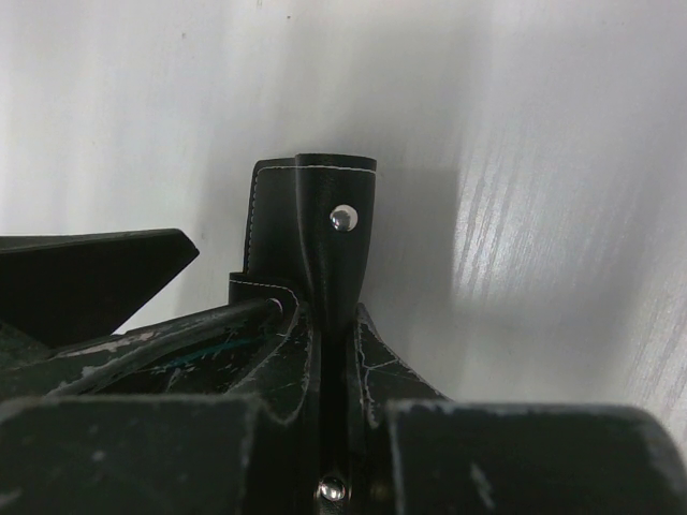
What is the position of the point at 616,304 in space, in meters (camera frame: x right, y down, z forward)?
(0.071, 0.012, 0.120)

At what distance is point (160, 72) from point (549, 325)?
0.19 meters

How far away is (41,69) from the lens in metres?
0.26

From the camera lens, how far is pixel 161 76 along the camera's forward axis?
0.21m

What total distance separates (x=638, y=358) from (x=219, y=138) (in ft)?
0.54

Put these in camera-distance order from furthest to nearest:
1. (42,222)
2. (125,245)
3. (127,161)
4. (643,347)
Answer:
(42,222)
(127,161)
(125,245)
(643,347)

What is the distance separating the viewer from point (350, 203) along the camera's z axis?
11.4cm

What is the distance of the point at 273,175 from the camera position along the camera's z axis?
0.16m

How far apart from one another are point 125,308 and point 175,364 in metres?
0.06

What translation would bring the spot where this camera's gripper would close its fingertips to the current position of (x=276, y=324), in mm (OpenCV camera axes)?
(-20, 5, 3)

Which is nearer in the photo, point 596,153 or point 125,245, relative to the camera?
point 596,153

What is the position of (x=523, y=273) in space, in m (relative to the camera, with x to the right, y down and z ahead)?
(0.051, 0.004, 0.132)

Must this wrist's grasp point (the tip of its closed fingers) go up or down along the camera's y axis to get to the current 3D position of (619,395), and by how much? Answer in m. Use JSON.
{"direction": "down", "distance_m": 0.019}

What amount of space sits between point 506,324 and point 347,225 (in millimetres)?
58

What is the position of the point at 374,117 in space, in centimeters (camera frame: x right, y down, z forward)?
(1.0, -4.6, 15.3)

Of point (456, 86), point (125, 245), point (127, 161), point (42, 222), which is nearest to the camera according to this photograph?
point (456, 86)

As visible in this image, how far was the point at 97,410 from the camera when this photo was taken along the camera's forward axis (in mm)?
33

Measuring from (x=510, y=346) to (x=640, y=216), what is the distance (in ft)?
0.16

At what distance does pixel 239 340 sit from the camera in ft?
0.45

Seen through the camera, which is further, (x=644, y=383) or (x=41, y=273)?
(x=41, y=273)

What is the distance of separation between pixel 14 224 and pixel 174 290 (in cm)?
15.7

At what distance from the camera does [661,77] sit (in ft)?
0.37

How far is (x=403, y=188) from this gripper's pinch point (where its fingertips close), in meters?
0.04

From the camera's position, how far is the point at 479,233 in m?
0.14

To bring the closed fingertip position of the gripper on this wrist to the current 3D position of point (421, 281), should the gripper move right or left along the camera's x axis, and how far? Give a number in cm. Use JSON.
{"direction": "right", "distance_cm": 2.7}

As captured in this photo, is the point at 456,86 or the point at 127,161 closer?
the point at 456,86

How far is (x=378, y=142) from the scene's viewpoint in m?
0.15
